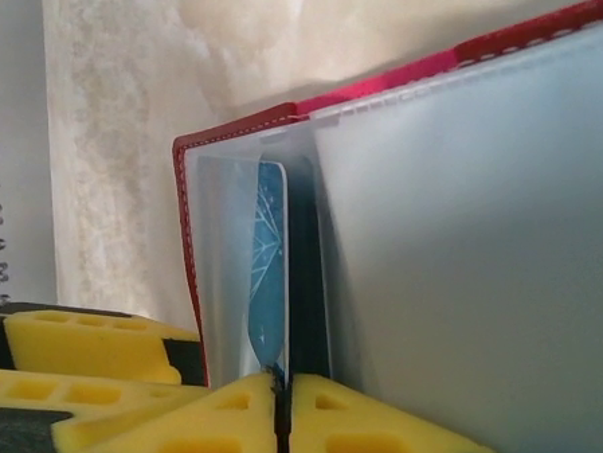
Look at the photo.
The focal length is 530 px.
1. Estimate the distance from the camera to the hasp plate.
not found
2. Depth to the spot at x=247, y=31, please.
approximately 12.3 centimeters
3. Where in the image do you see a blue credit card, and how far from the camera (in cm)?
x=271, y=257, 10.4 centimeters
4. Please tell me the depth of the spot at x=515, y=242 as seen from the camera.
approximately 7.0 centimeters
